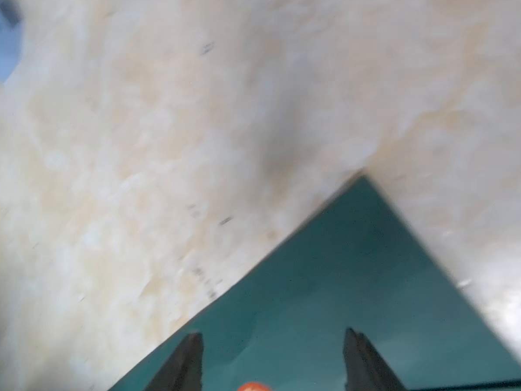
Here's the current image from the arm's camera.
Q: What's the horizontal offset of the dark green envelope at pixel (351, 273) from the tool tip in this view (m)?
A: Right: 0.040 m
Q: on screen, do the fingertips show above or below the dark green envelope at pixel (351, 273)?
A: Below
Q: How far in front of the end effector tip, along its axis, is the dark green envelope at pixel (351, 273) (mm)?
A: 41 mm
